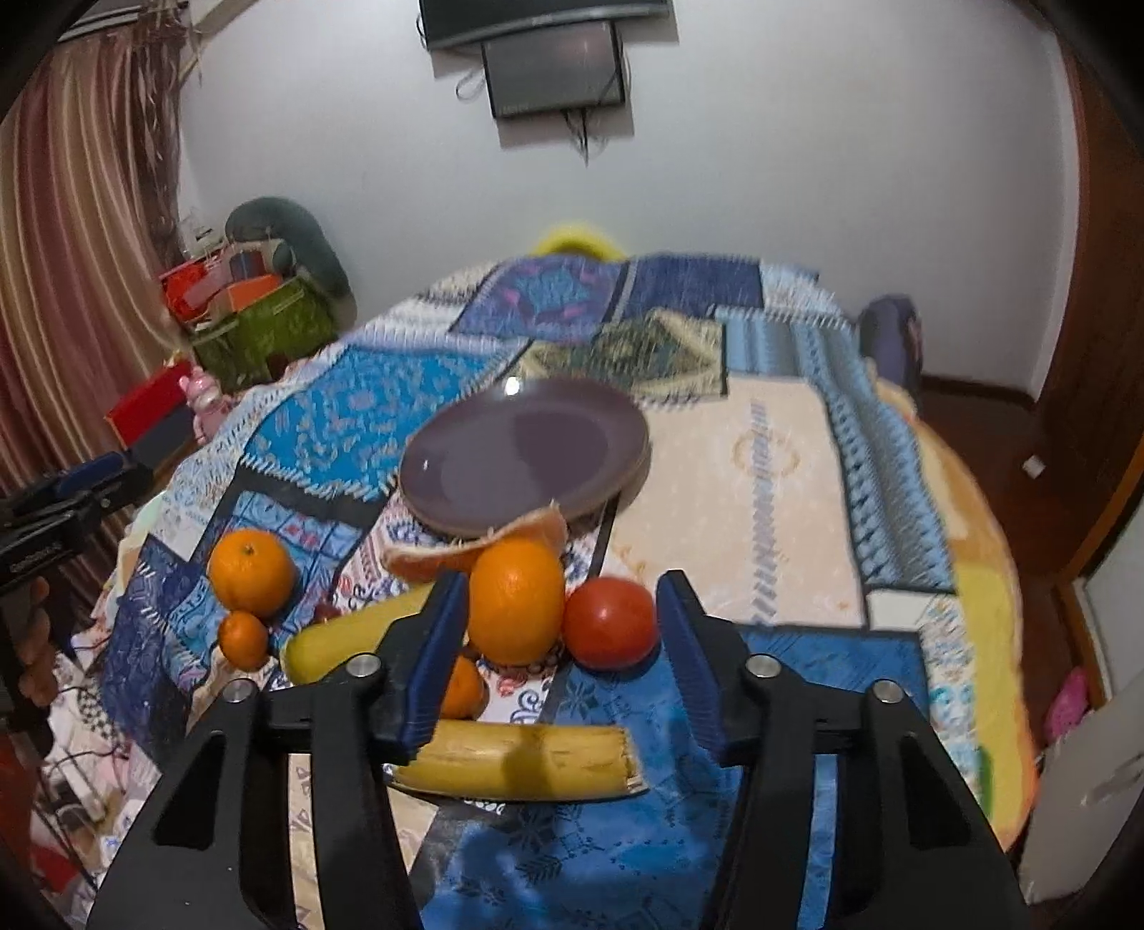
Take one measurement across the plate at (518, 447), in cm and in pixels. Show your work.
Real size: about 19.4 cm
Edge pixels: (398, 473), (647, 430)
Size in pixels = sqrt((647 - 398)^2 + (473 - 430)^2) = 253 px
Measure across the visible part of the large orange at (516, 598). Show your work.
Real size: about 6.2 cm
Edge pixels: (515, 665), (517, 538)
Size in pixels = sqrt((517 - 515)^2 + (665 - 538)^2) = 127 px
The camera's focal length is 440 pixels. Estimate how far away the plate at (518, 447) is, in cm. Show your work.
Distance from the camera = focal length * real size / size in pixels = 440 * 19.4 / 253 = 33.7 cm
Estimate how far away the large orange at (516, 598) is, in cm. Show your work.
Distance from the camera = focal length * real size / size in pixels = 440 * 6.2 / 127 = 21.5 cm
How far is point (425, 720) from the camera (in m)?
0.071
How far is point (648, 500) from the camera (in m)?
0.296
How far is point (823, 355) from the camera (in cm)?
43.2
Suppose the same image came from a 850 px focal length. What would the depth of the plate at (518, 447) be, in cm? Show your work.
Distance from the camera = focal length * real size / size in pixels = 850 * 19.4 / 253 = 65.2 cm
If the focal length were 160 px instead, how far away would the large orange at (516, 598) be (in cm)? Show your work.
Distance from the camera = focal length * real size / size in pixels = 160 * 6.2 / 127 = 7.8 cm
